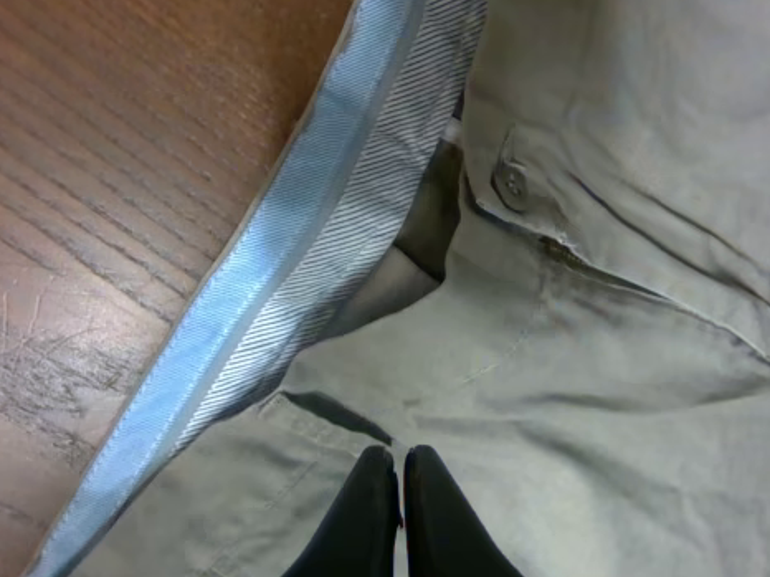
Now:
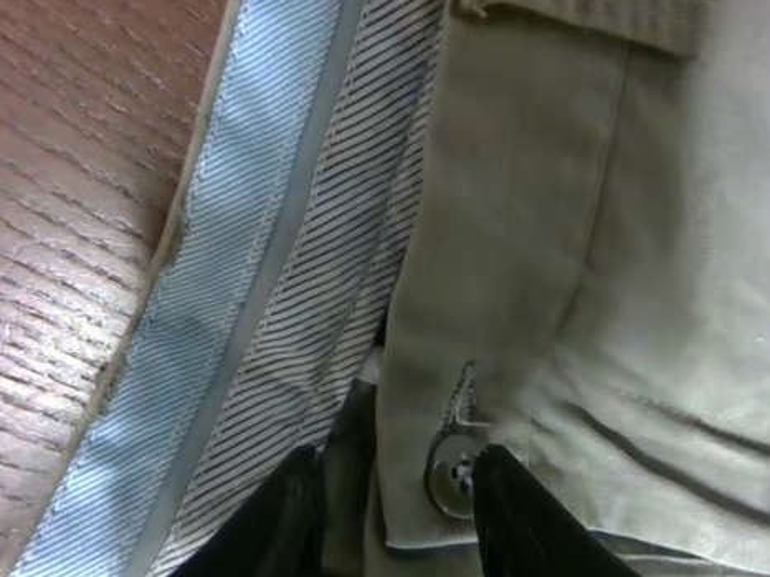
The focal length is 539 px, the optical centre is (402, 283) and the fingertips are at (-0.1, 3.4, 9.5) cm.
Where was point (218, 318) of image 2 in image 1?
[364, 91]
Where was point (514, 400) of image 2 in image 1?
[537, 158]
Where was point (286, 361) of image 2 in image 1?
[402, 120]
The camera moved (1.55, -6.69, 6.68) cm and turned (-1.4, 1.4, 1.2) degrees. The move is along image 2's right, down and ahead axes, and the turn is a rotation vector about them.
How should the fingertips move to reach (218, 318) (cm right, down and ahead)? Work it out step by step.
Match in image 1: (364, 91)
Lens distortion: small
With the camera's turn undone = (364, 91) rotated by (1.4, -1.4, -1.2) degrees = (346, 77)
Disparity in y = 77 - 318 = -241 px
Pixels from centre = 77 - 283 = -206 px
Depth = (focal length * move down - pixels from centre * move ahead) / disparity = (539 * (-6.69) - (-206) * 6.68) / (-241) = (-3605.91 - (-1376.08)) / (-241) = -2229.83 / (-241) = 9.3 cm
Right of the camera = (x - centre x) * depth / focal length = (218 - 402) * 9.3 / 539 = -3.2 cm
Down from the camera = (y - centre y) * depth / focal length = (318 - 283) * 9.3 / 539 = 0.6 cm
From the fingertips = (right, down, depth) - fingertips = (-3.2, 0.6, 9.3) - (-0.1, 3.4, 9.5) = (-3.1, -2.8, -0.2) cm
Between the fingers? no
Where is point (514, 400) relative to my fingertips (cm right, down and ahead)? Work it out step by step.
Match in image 1: (537, 158)
Lens distortion: small
With the camera's turn undone = (537, 158) rotated by (1.4, -1.4, -1.2) degrees = (521, 142)
Disparity in y = 142 - 400 = -258 px
Pixels from centre = 142 - 283 = -141 px
Depth = (focal length * move down - pixels from centre * move ahead) / disparity = (539 * (-6.69) - (-141) * 6.68) / (-258) = (-3605.91 - (-941.88)) / (-258) = -2664.03 / (-258) = 10.3 cm
Right of the camera = (x - centre x) * depth / focal length = (514 - 402) * 10.3 / 539 = 2.1 cm
Down from the camera = (y - centre y) * depth / focal length = (400 - 283) * 10.3 / 539 = 2.2 cm
From the fingertips = (right, down, depth) - fingertips = (2.1, 2.2, 10.3) - (-0.1, 3.4, 9.5) = (2.2, -1.2, 0.8) cm
Between the fingers? maybe
